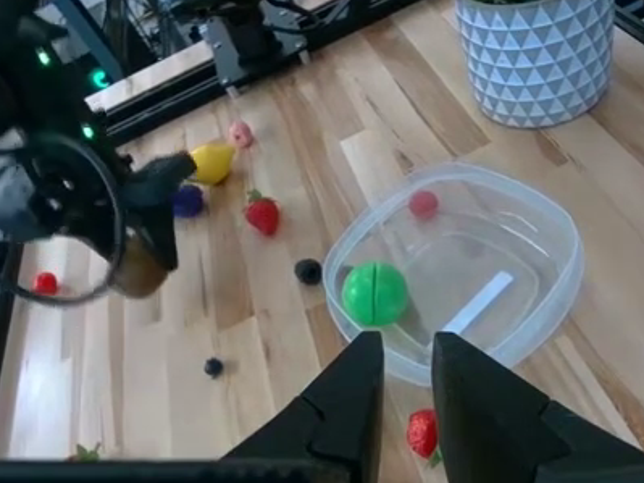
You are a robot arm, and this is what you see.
With respect to the strawberry located at x=417, y=430, the fingertips show up on the left side of the frame.
Vertical direction of the strawberry located at x=417, y=430 from the green ball in the frame: down
